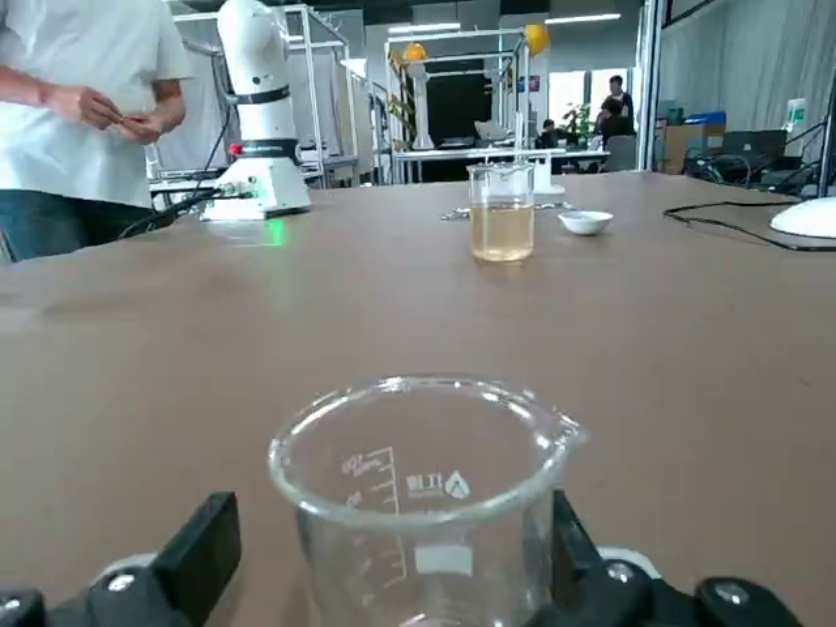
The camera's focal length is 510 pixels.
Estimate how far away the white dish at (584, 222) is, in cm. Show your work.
Real span: about 5.7 cm
Edges: (563, 222), (609, 222)
Span in pixels = 609 - 563 = 46 px
Depth = focal length * real span / span in pixels = 510 * 5.7 / 46 = 63.2 cm
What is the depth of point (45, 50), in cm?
109.0
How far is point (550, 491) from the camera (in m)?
0.13
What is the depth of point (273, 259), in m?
0.64
